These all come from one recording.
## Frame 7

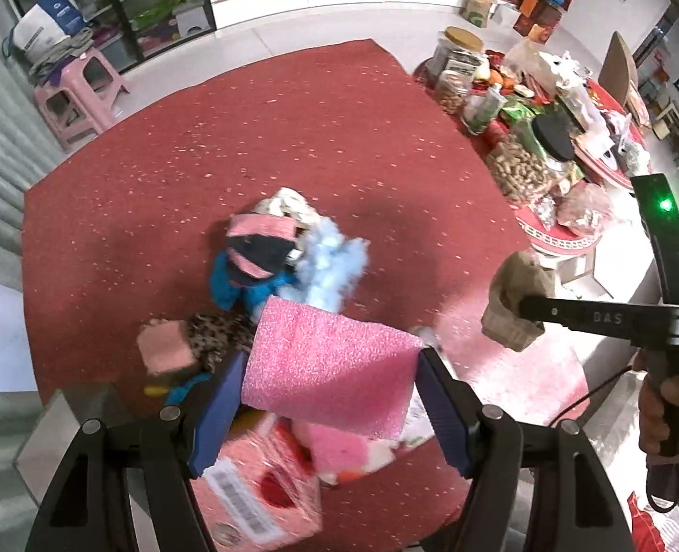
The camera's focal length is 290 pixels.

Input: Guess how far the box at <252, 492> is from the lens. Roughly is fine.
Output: 13 centimeters.
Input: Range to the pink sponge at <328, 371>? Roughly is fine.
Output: 11 centimeters.
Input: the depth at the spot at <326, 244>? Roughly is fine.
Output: 27 centimeters.
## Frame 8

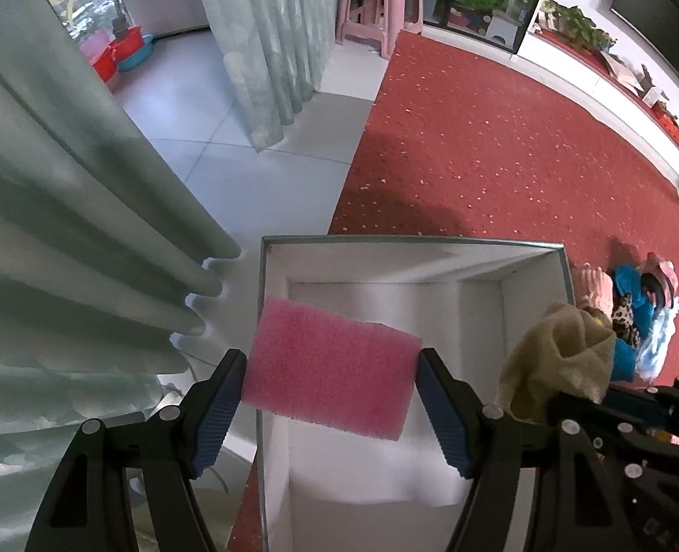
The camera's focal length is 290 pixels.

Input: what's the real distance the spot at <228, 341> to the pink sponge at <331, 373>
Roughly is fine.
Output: 75 centimeters.
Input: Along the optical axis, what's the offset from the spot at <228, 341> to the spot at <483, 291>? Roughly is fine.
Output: -53 centimeters.
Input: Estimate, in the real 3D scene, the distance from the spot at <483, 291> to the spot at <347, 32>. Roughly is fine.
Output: 150 centimeters.
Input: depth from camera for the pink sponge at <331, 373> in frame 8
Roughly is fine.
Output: 11 centimeters.
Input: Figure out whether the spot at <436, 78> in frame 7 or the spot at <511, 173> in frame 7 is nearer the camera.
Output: The spot at <511, 173> in frame 7.
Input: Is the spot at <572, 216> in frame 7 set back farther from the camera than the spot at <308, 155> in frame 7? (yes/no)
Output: Yes.
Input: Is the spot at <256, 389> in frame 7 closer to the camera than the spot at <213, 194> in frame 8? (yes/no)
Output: Yes.
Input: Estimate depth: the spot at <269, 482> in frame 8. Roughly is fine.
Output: 14 centimeters.
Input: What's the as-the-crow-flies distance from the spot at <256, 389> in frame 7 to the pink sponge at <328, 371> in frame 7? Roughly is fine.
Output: 3 centimeters.
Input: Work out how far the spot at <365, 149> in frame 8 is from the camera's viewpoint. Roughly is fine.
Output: 29 centimeters.
